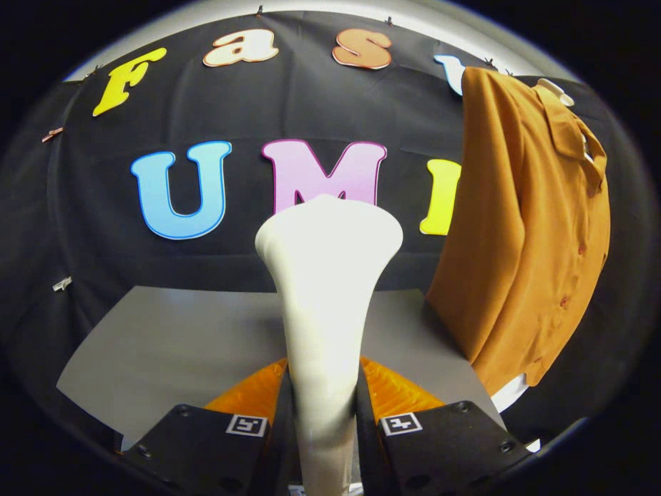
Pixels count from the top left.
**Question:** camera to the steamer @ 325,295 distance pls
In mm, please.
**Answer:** 119mm

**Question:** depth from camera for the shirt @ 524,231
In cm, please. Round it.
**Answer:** 16cm

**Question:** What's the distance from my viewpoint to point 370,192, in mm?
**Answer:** 713mm

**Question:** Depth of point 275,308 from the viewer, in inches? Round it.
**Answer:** 12in

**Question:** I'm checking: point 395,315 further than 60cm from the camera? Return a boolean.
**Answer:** false

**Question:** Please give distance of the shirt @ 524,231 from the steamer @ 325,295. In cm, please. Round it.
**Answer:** 19cm

